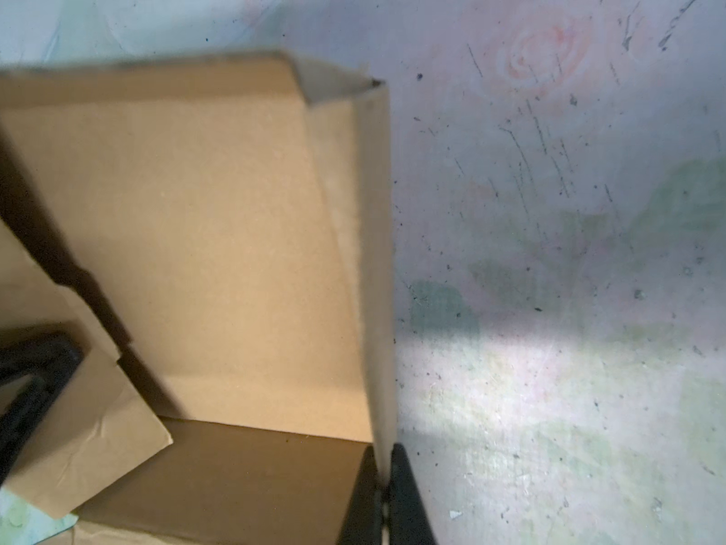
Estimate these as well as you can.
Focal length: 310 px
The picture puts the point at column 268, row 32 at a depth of 7.7 inches.
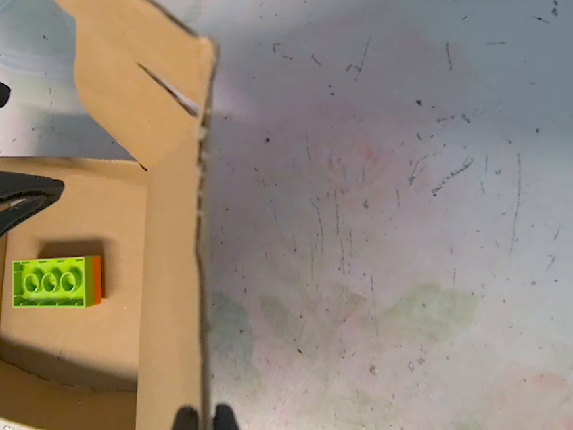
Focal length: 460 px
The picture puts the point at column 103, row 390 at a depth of 12.4 inches.
